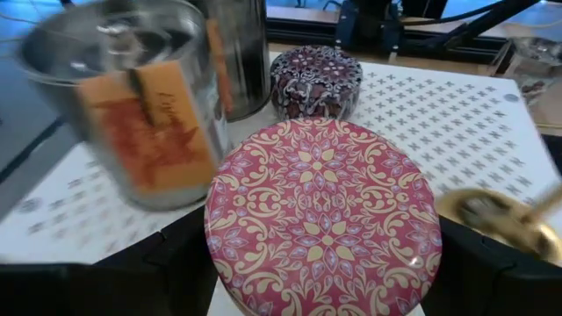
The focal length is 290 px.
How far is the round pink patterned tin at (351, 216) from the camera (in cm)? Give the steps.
Actual span ≈ 5.9 cm
Endpoints: (205, 216), (437, 216)
Apparent span = 437 − 205 = 232 px
Distance = focal length × actual span / apparent span = 290 × 5.9 / 232 = 7.4 cm
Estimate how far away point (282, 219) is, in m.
0.07
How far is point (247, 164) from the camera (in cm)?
8.0
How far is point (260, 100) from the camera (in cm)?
22.3
